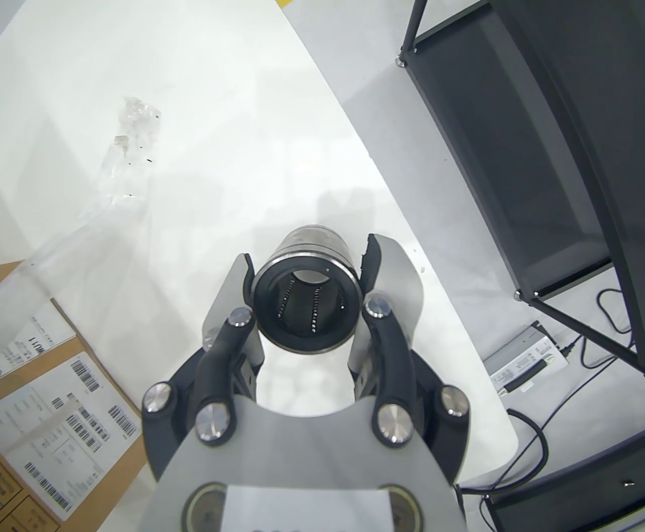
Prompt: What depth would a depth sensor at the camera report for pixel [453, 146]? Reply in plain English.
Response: It's 68.7 centimeters away.

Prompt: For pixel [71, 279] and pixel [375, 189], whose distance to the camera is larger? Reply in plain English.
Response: I think pixel [71, 279].

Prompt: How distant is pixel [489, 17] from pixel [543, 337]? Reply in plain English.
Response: Straight line: 95.9 centimeters.

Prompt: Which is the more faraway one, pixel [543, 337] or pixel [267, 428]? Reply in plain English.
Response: Probably pixel [543, 337].

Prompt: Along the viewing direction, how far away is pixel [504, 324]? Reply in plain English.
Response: Estimated at 76.8 centimeters.

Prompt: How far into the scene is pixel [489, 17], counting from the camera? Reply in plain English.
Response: About 60.3 centimeters.

